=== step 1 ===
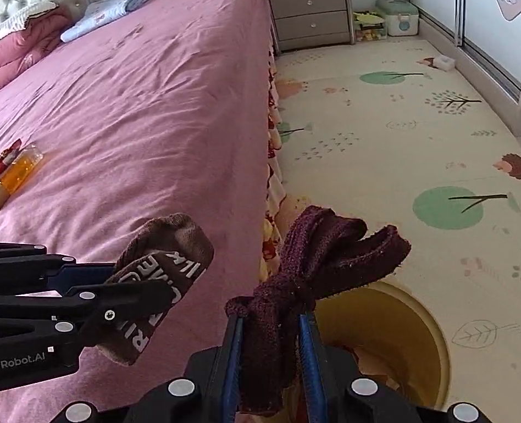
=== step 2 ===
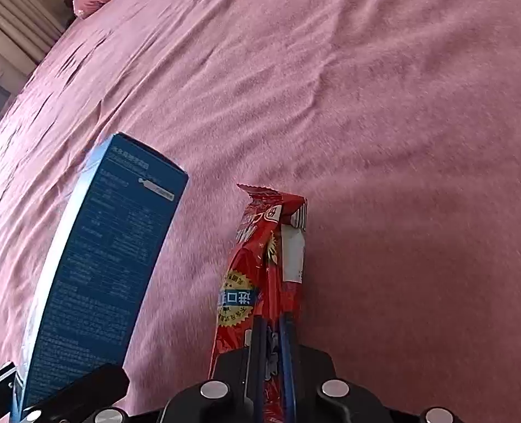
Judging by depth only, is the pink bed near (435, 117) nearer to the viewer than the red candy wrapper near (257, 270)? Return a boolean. false
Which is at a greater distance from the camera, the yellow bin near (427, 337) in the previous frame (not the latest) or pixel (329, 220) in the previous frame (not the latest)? the yellow bin near (427, 337) in the previous frame (not the latest)
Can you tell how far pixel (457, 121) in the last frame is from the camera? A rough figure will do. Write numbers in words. six inches
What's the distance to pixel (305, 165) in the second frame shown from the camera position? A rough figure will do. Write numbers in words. seven inches
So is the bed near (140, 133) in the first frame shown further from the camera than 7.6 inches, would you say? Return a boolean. true
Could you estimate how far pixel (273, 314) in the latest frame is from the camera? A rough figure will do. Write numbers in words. five inches
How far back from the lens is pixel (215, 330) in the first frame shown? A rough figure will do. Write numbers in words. twelve inches
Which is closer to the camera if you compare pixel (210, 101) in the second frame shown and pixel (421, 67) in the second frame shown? pixel (421, 67) in the second frame shown
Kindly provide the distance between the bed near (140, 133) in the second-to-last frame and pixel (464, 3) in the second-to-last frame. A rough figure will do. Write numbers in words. fifty-nine inches
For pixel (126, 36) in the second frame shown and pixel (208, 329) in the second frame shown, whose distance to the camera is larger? pixel (126, 36) in the second frame shown
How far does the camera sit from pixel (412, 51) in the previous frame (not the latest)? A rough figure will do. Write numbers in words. fifty-eight inches
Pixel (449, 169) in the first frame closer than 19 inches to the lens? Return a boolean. false
